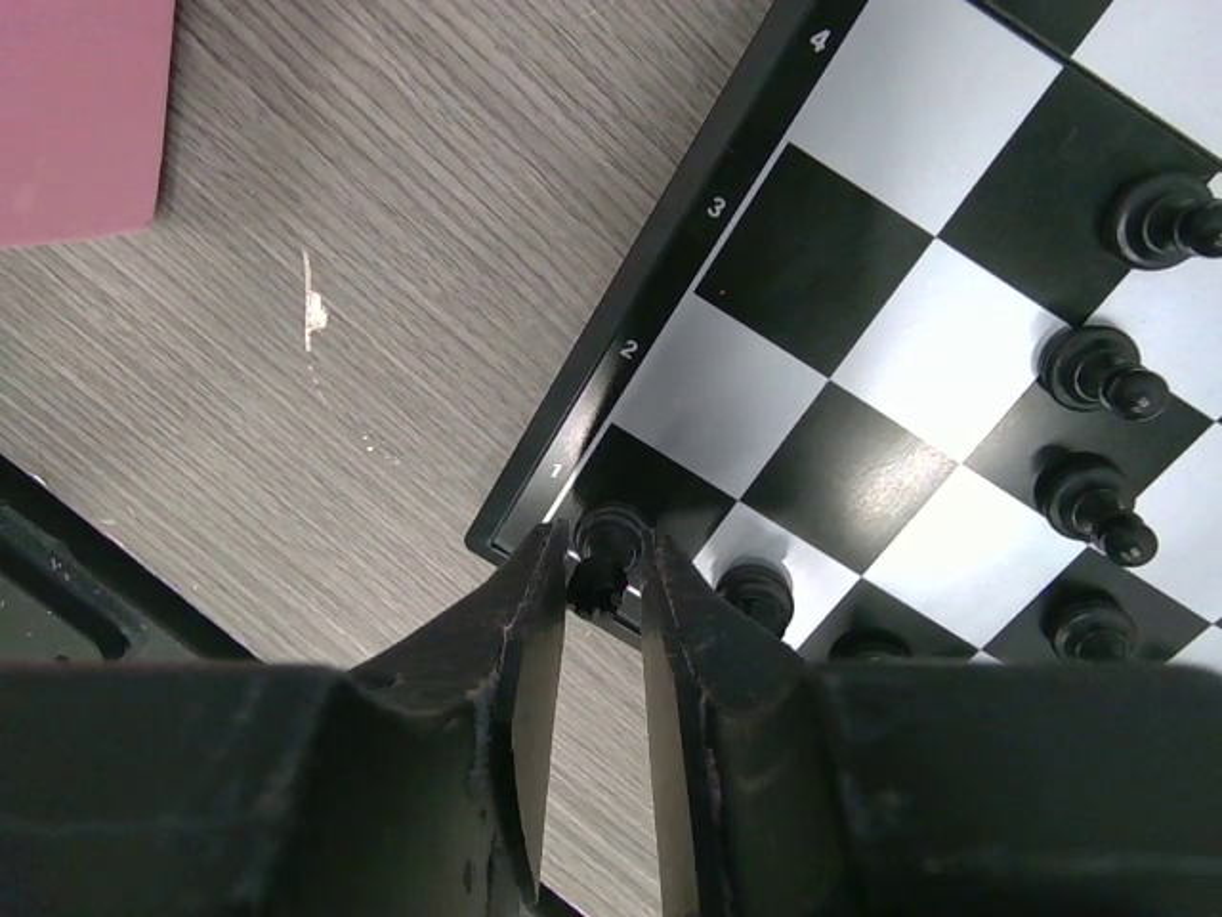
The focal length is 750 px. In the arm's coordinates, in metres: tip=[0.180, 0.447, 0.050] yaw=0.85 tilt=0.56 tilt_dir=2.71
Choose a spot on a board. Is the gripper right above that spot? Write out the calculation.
Board: pixel (799, 373)
Spot straight below the gripper: (599, 547)
Gap right in the image ≈ 0.037 m
Gap up in the image ≈ 0.034 m
Image right, in the arm's axes = (cos(yaw), sin(yaw)) = (cos(0.85), sin(0.85)) = (0.660, 0.751)
Image up, in the arm's axes = (-sin(yaw), cos(yaw)) = (-0.751, 0.660)
Move = gap right * image right + gap up * image up = 0.037 * (0.660, 0.751) + 0.034 * (-0.751, 0.660) = (-0.001, 0.050) m
Target = tip + move = (0.180, 0.447) + (-0.001, 0.050) = (0.179, 0.497) m
Length of the move = sqrt((-0.001)^2 + 0.050^2) = 0.050 m
Lined up (within 0.02 m)? 0.050 >= 0.02, so no
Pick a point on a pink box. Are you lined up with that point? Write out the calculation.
Pink box: pixel (83, 62)
Spot straight below the gripper: (599, 547)
Gap right in the image ≈ -0.096 m
Gap up in the image ≈ 0.089 m
Image right, in the arm's axes = (cos(yaw), sin(yaw)) = (cos(0.85), sin(0.85)) = (0.660, 0.751)
Image up, in the arm's axes = (-sin(yaw), cos(yaw)) = (-0.751, 0.660)
Move = gap right * image right + gap up * image up = -0.096 * (0.660, 0.751) + 0.089 * (-0.751, 0.660) = (-0.130, -0.013) m
Target = tip + move = (0.180, 0.447) + (-0.130, -0.013) = (0.050, 0.434) m
Length of the move = sqrt((-0.130)^2 + (-0.013)^2) = 0.131 m
Lined up (within 0.02 m)? 0.131 >= 0.02, so no
